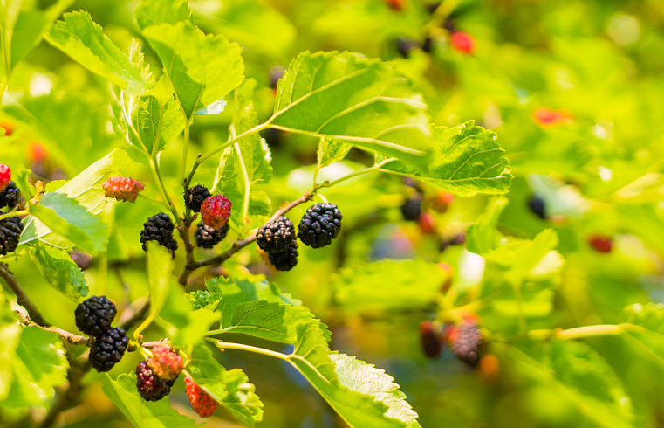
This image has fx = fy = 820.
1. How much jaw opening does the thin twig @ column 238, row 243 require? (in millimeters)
I'd estimate 3 mm.
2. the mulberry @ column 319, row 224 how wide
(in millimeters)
roughly 15 mm
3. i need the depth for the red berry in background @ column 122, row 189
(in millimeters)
Its depth is about 304 mm.
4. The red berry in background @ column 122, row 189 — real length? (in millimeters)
Roughly 15 mm at its longest.
